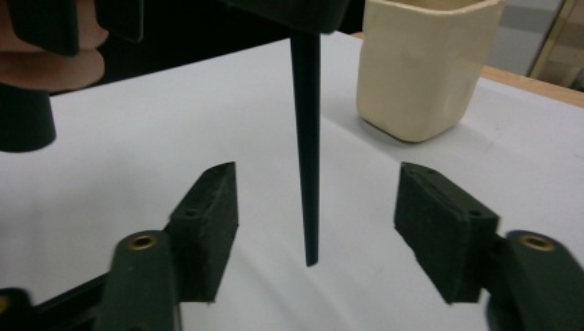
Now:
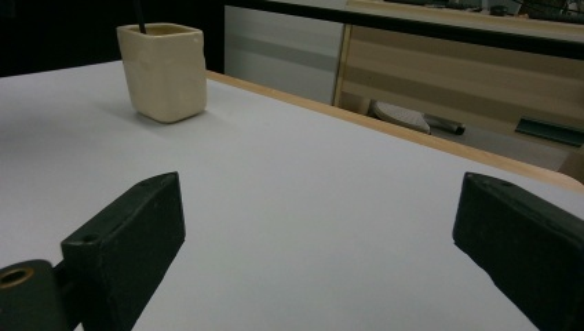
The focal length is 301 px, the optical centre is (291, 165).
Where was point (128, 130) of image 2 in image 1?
[360, 152]
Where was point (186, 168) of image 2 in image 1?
hidden
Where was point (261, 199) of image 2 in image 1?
out of view
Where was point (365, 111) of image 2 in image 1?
[570, 82]
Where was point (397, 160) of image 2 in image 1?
out of view
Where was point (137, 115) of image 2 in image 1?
[360, 122]
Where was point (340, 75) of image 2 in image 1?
[552, 37]
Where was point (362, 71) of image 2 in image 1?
out of view
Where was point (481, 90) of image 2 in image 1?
out of view
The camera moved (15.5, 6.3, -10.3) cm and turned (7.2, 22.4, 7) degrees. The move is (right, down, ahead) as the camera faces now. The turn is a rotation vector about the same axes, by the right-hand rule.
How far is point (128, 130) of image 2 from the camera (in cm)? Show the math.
Match in image 1: (360, 152)
Lens distortion: small
Corrected for the turn = (360, 152) rotated by (-7.2, -22.4, -7) degrees = (241, 189)
Shift in x = 241 − 128 = 113 px
Pixels from centre = 241 − 291 = -50 px
Depth = (focal length × move right − pixels from centre × move ahead) ÷ shift = (301 × 15.5 − (-50) × (-10.3)) ÷ 113 = (4665.5 − 515) ÷ 113 = 4150.5 ÷ 113 = 36.7 cm
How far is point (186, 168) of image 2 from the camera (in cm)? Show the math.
Match in image 1: hidden, so can't triangulate
Depth ≈ 30.0 cm
